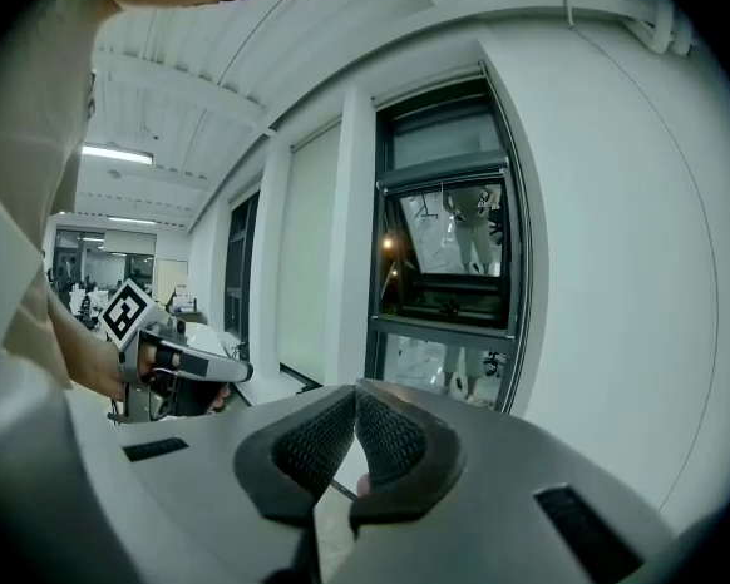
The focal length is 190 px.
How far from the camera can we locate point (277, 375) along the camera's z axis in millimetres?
1519

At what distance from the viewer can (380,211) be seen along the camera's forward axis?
3.538 feet

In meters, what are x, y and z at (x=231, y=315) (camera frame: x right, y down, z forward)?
(-1.990, 0.354, 2.448)

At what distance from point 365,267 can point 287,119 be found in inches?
64.82

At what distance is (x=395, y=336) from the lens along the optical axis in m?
1.303

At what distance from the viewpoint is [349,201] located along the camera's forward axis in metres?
0.872

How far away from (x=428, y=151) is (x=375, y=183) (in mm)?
542

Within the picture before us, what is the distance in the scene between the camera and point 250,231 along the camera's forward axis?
6.813ft

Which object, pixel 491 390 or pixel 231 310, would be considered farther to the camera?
pixel 231 310

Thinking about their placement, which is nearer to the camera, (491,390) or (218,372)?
(218,372)

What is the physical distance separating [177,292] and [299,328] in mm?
3780

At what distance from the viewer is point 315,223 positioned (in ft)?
4.171

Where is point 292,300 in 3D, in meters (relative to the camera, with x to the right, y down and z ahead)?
(-0.554, 0.064, 1.397)

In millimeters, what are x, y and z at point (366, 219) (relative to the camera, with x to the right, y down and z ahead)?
(13, -398, 1006)

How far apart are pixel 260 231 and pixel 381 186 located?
107.8cm

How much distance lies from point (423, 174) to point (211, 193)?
10.954 ft

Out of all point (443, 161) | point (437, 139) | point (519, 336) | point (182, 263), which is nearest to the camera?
point (519, 336)

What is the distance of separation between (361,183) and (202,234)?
3822mm

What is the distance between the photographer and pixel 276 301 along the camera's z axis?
1.527 metres

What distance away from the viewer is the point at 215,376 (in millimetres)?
164

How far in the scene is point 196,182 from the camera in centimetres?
212.1

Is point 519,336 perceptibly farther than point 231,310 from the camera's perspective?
No

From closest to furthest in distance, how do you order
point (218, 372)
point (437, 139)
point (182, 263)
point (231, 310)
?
point (218, 372) → point (437, 139) → point (231, 310) → point (182, 263)
